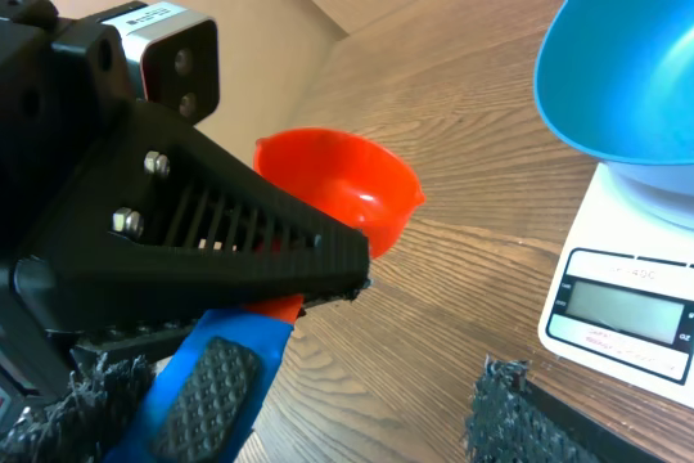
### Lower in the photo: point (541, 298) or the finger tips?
The finger tips.

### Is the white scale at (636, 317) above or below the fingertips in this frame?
Above.

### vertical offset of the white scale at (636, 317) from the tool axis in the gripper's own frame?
0.056 m down.

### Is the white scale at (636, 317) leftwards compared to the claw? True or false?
False.

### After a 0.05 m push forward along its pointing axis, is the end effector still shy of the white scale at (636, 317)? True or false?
True.

